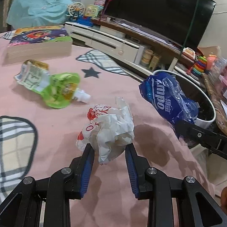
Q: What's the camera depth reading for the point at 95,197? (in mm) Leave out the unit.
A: 121
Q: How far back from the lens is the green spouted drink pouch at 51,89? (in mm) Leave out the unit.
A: 193
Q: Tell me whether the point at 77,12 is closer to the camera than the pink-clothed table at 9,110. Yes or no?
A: No.
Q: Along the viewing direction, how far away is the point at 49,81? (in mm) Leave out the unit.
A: 189
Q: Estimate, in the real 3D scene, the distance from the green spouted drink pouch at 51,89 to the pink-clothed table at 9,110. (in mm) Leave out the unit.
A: 80
